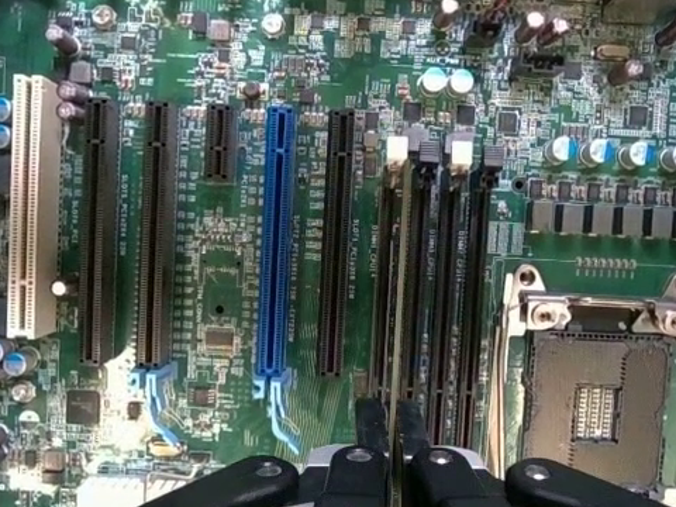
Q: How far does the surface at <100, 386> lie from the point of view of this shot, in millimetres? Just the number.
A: 193
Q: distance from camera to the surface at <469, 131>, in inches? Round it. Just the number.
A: 7
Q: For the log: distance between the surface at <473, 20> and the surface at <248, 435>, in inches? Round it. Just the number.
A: 6
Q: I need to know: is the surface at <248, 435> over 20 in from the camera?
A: No.
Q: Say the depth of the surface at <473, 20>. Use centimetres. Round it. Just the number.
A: 18
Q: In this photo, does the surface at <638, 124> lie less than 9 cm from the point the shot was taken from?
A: No.
